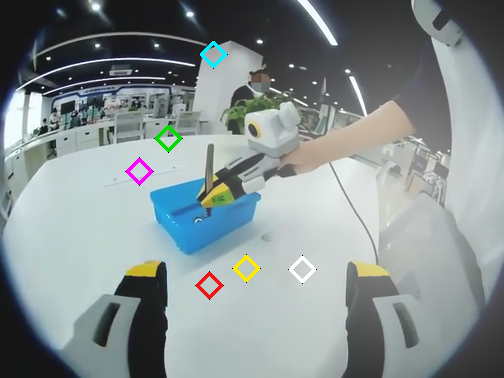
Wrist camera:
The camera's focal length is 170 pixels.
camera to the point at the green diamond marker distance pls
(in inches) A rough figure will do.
36 inches

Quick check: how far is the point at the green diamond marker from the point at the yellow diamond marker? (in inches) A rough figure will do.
39 inches

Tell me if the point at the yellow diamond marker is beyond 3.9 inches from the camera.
yes

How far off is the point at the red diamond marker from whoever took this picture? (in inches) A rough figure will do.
7 inches

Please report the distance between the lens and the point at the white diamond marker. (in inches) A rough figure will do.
9 inches

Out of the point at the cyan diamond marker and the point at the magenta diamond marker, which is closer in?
the point at the magenta diamond marker

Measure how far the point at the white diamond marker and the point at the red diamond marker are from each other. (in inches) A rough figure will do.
5 inches

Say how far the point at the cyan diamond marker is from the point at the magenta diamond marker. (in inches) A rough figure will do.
144 inches

